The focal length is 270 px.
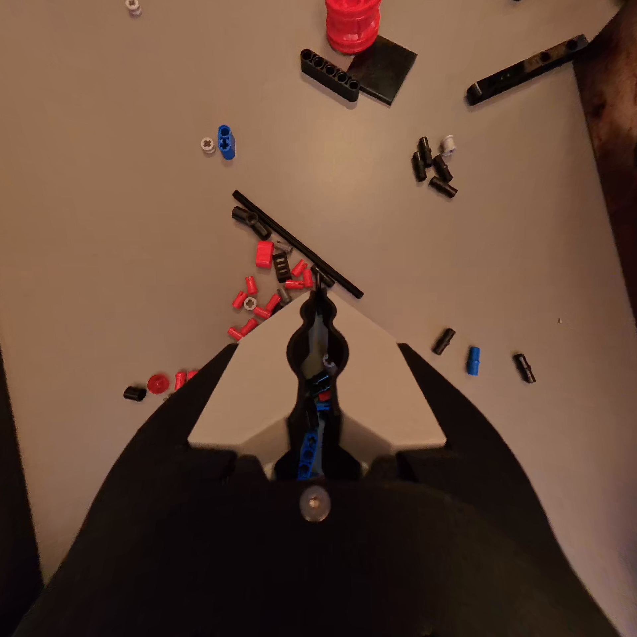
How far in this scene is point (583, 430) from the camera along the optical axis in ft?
0.492

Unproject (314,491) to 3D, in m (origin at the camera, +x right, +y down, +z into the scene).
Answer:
(-0.001, 0.033, 0.052)

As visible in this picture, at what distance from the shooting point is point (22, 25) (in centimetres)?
16.3

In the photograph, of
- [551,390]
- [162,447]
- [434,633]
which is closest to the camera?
[434,633]

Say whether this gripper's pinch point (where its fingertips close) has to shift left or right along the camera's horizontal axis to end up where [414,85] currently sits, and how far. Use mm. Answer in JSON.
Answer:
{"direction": "right", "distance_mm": 57}

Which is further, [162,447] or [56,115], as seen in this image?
[56,115]

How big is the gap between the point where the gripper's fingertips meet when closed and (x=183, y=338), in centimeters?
8.4

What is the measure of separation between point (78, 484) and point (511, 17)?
37.4 centimetres

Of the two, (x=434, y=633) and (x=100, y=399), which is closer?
(x=434, y=633)

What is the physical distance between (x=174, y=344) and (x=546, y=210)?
0.756ft

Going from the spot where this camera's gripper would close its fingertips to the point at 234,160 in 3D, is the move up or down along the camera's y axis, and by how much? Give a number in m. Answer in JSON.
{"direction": "up", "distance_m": 0.080}

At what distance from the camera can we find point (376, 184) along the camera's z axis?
0.158 metres

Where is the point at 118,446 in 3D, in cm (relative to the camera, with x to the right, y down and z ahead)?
(-11.5, 7.4, 15.4)

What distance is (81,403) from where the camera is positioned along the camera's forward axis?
15.5cm

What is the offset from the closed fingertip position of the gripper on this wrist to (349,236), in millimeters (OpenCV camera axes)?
(18, -34, 5)

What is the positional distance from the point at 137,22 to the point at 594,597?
423mm

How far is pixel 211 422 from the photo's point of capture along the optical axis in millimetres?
68

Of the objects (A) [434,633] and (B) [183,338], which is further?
(B) [183,338]

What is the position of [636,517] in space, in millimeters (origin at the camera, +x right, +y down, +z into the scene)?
(175, 110, 147)

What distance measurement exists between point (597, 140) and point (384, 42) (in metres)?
0.134

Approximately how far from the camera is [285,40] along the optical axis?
0.529 feet

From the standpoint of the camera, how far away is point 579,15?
159 mm

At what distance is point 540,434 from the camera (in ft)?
0.494

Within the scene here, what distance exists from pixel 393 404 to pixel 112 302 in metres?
0.168

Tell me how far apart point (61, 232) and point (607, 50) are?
1.040ft

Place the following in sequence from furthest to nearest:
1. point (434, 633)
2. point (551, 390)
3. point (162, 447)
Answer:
point (551, 390) → point (162, 447) → point (434, 633)

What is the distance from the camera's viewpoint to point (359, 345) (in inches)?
3.71
